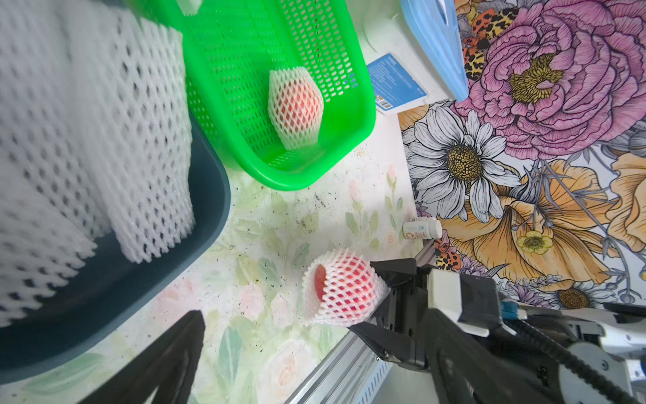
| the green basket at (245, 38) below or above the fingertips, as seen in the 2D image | above |
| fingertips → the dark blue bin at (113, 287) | 17.6 cm |
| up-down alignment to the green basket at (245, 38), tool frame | 12.7 cm up |
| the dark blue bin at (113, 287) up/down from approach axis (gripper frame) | 5.0 cm down |
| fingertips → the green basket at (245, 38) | 34.0 cm |
